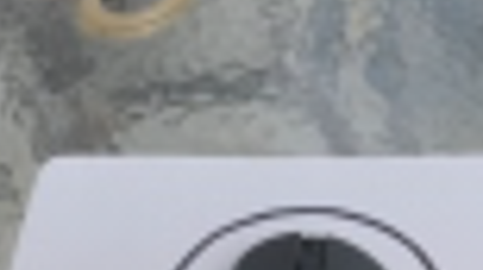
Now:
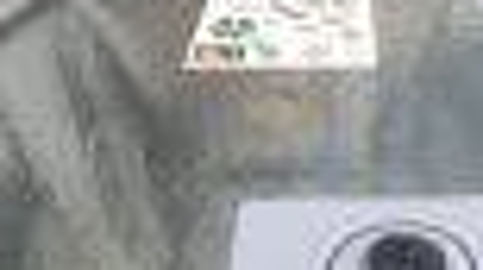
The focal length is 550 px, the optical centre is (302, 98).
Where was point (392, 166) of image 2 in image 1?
[305, 94]
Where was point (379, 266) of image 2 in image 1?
out of view
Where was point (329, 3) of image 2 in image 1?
out of view
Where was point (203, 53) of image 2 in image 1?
out of view
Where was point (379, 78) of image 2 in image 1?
out of view
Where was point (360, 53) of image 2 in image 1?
out of view
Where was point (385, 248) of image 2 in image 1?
out of view
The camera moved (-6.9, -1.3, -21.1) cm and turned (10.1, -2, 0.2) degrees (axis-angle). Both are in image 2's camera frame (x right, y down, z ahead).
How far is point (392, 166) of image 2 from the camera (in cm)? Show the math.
Match in image 1: (305, 94)
Lens distortion: small
With the camera's turn undone = (305, 94) rotated by (-10.1, 2, -0.2) degrees = (325, 192)
Disparity in x = 325 − 392 = -67 px
Pixels from centre = 325 − 302 = 23 px
Depth = (focal length × move right − pixels from centre × move ahead) / disparity = (550 × (-6.9) − 23 × (-21.1)) / (-67) = (-3795 − (-485.3)) / (-67) = -3309.7 / (-67) = 49.4 cm
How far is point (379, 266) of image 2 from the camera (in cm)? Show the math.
Match in image 1: out of view, so can't triangulate
Estimated depth ≈ 37.1 cm
